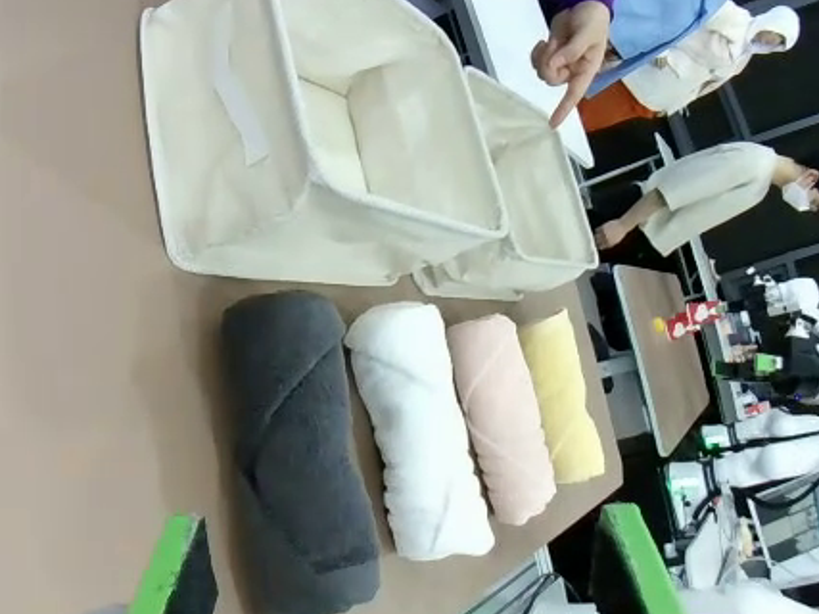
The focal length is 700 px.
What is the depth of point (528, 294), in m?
0.99
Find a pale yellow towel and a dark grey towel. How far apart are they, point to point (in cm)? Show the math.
Pale yellow towel: at (551, 348), depth ≈ 86.8 cm
Dark grey towel: at (307, 515), depth ≈ 40.9 cm
Offset in the image plane ≈ 26.9 cm
Depth offset = 86.8 - 40.9 = 45.9 cm
Distance = √(offset in the image plane² + depth offset²) = √(26.9² + 45.9²) = 53.2 cm
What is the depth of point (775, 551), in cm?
263.7
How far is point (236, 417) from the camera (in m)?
0.44
